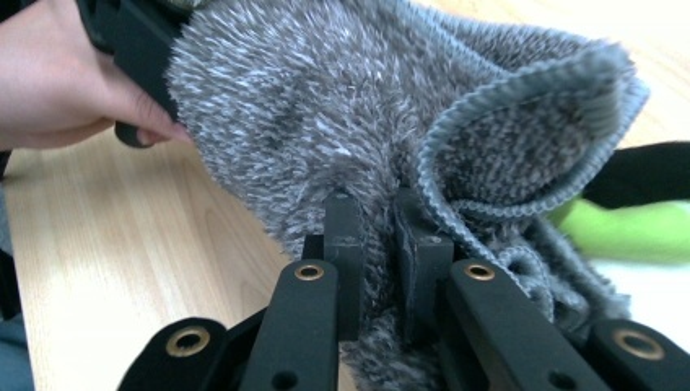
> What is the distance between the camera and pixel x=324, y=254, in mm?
78 millimetres
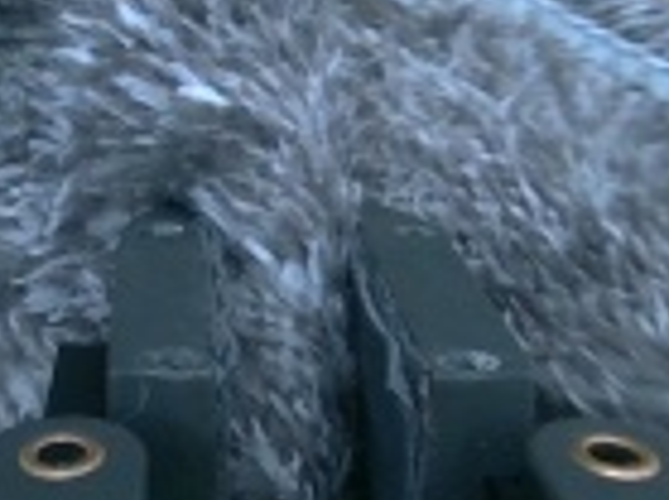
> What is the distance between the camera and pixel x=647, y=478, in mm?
73 millimetres
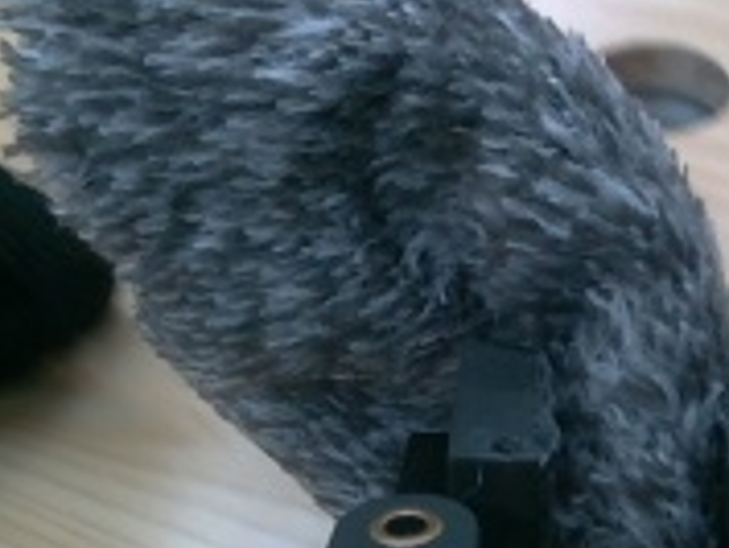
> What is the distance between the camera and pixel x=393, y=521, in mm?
74 millimetres
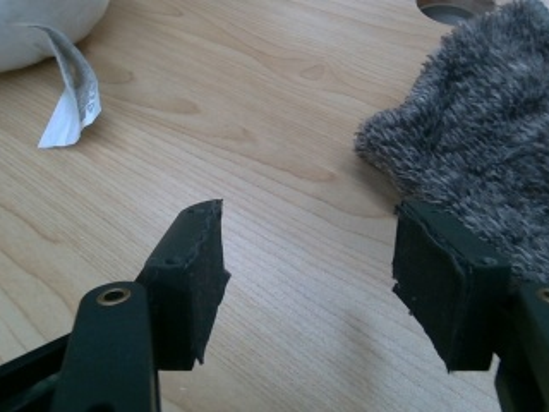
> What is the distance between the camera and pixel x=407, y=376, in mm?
131 millimetres
